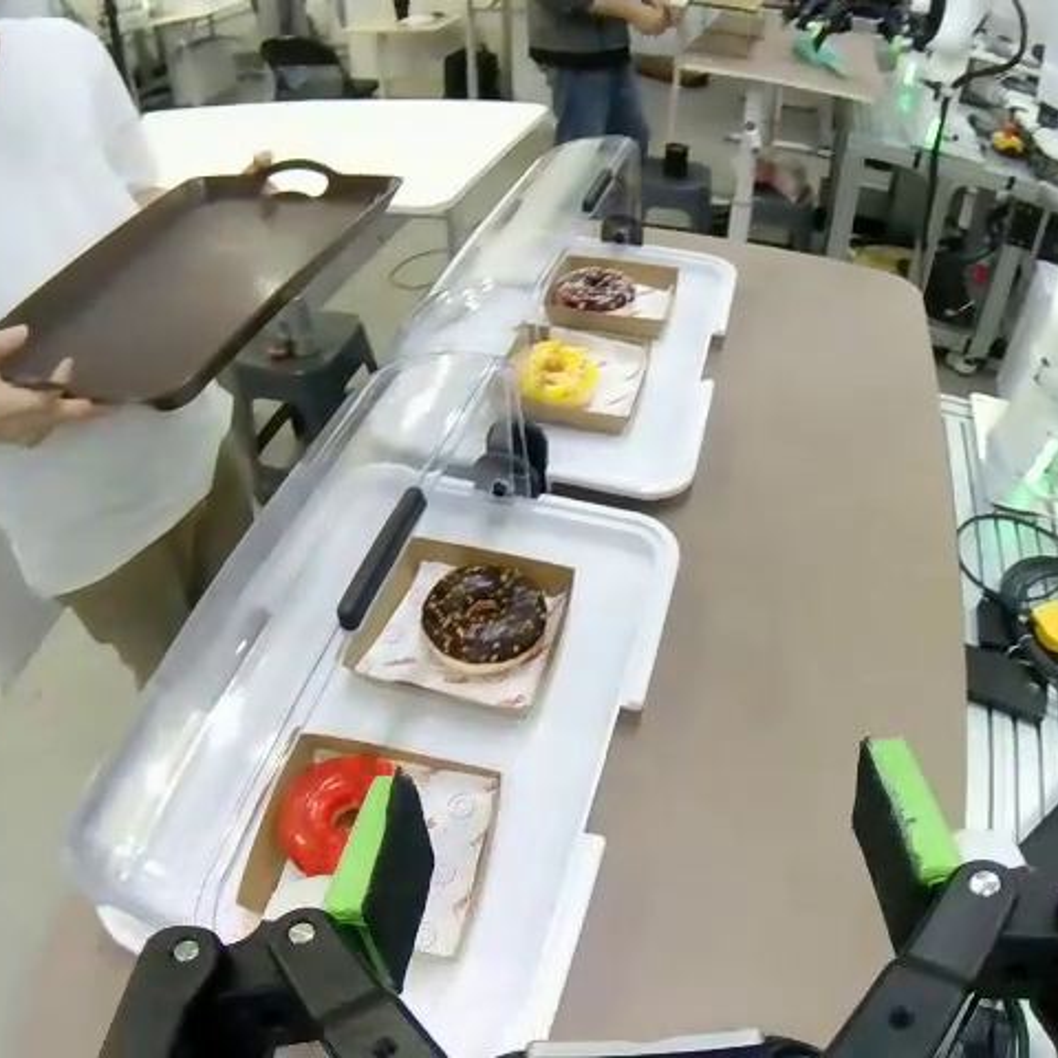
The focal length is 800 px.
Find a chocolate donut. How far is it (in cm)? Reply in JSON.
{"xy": [486, 611], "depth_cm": 58.5}
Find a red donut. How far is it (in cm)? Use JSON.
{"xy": [322, 803], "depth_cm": 46.5}
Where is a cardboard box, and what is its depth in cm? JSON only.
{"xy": [662, 276], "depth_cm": 94.1}
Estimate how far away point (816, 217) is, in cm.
248.8
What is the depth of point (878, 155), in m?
2.031
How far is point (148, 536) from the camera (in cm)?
84.4
